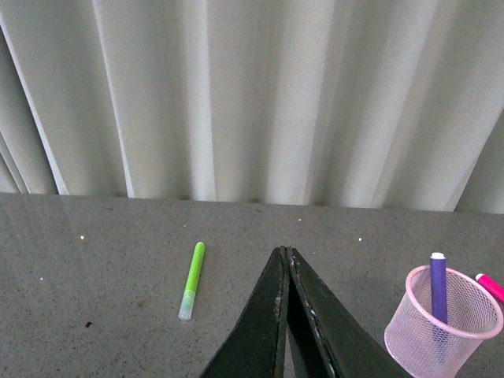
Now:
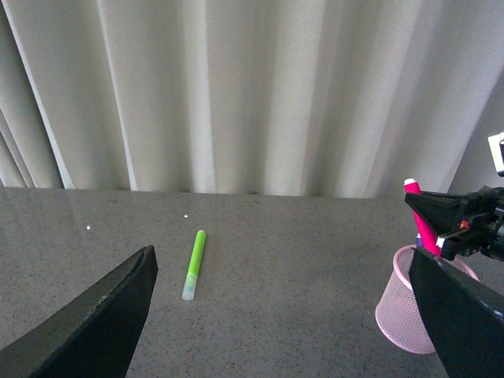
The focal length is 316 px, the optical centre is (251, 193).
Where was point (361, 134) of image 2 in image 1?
[369, 141]
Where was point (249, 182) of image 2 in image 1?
[251, 189]
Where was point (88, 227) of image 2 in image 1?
[82, 237]
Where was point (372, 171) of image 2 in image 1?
[380, 180]
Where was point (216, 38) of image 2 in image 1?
[217, 40]
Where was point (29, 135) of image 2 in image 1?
[22, 139]
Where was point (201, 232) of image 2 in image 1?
[200, 244]
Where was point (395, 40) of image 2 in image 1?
[408, 44]
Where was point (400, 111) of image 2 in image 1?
[410, 118]
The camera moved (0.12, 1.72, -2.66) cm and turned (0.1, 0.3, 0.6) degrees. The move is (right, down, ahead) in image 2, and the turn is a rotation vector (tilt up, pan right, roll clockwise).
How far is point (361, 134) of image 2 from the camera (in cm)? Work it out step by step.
Same point in image 1: (369, 141)
Lens distortion: small
Corrected for the turn = (369, 141) rotated by (-0.1, -0.3, -0.6) degrees = (367, 140)
Shift in x = 367 − 361 = 6 px, too small to triangulate
Depth by eye ≈ 59.3 cm
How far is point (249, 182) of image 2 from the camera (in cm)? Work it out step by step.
Same point in image 1: (251, 189)
Lens distortion: small
Corrected for the turn = (251, 189) rotated by (-0.1, -0.3, -0.6) degrees = (249, 190)
Shift in y = 190 − 182 = 8 px, too small to triangulate
Depth by eye ≈ 67.0 cm
